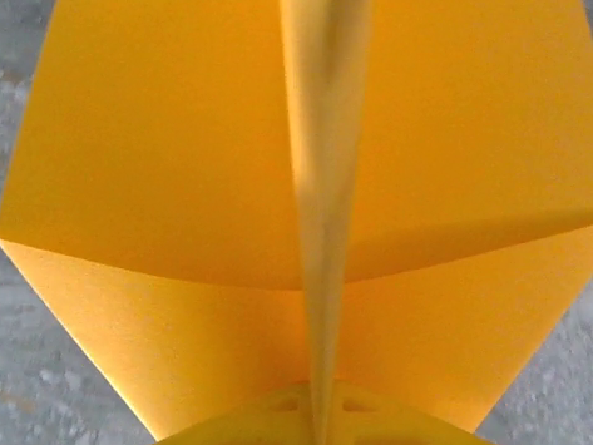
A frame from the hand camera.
### I want to know how far the wings at (167, 161) is from the camera. Answer in meters.
0.067 m

### closer to camera: the spot at (34, 21) or the spot at (370, 187)?
the spot at (370, 187)

### Give me the depth of the spot at (69, 181). Answer in meters.
0.066 m

### Please report the distance between the lens and the spot at (208, 142). Answer in meters.
0.067 m

### How far from the camera would you say the spot at (193, 182) is, in meters?
0.066 m

### Quick sanity check: the spot at (399, 119) more than 0.03 m out from the camera?
yes

### Distance, the wings at (167, 161) to the spot at (208, 142), in meters?
0.006 m

### What's the length of the vector from the spot at (582, 332) to the spot at (34, 21), in meters?
0.175 m

